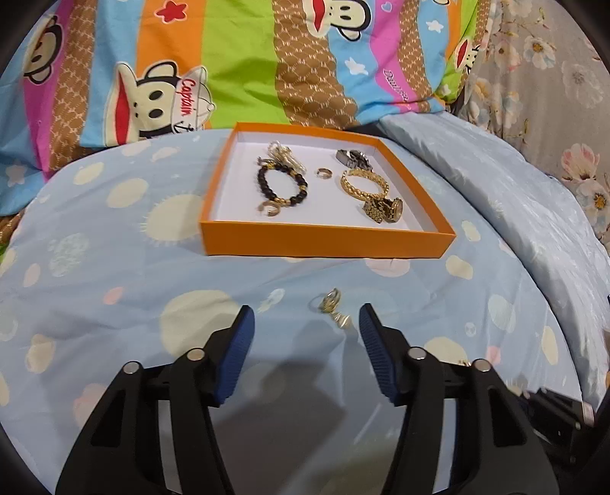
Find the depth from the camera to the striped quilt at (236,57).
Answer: 0.318 m
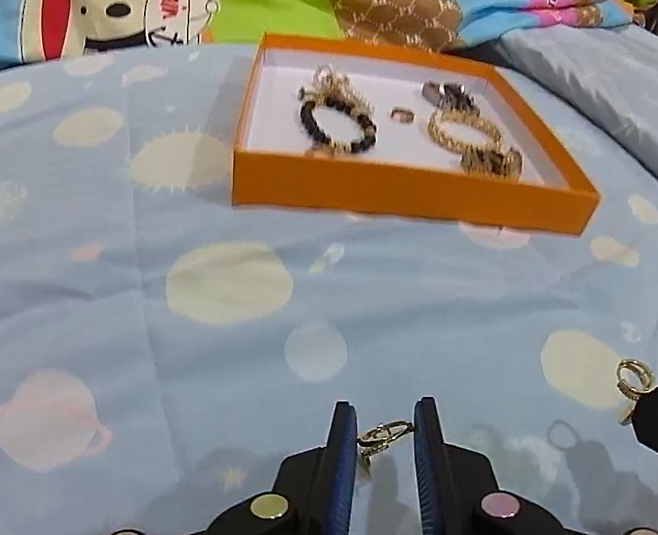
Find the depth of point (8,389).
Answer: 0.150 m
